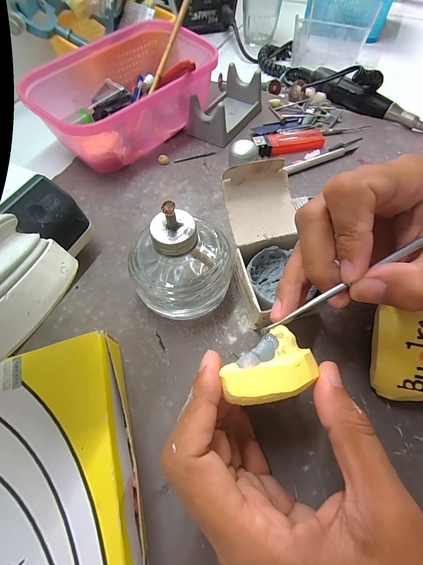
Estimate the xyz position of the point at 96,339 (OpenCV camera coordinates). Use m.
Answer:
(-0.071, 0.035, 0.159)

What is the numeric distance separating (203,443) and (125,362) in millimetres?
108

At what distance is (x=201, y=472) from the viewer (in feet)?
0.297

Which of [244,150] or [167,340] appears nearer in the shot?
[167,340]

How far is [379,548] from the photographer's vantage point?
8.8cm

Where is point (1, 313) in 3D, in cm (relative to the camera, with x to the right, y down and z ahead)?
(-7.0, 1.0, 8.5)

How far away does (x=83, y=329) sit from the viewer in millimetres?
199

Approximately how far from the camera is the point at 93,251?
0.768ft

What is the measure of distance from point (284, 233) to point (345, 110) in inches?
10.13

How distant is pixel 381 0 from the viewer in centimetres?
37.8

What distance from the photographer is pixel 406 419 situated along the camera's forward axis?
0.543 feet

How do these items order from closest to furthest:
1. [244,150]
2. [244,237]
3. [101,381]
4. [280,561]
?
[280,561], [101,381], [244,237], [244,150]

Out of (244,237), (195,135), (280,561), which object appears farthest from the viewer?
(195,135)

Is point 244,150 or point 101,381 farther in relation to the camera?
point 244,150

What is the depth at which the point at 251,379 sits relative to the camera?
111 mm

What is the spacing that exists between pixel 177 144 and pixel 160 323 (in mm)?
221

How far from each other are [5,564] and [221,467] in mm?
114

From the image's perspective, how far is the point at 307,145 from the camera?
293mm

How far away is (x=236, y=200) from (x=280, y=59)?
360 mm

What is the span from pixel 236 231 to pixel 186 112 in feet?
0.676

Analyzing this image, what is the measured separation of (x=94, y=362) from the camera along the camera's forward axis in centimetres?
15.3

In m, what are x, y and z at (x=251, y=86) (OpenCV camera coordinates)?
(0.048, -0.240, 0.316)

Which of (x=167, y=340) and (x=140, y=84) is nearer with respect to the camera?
(x=167, y=340)
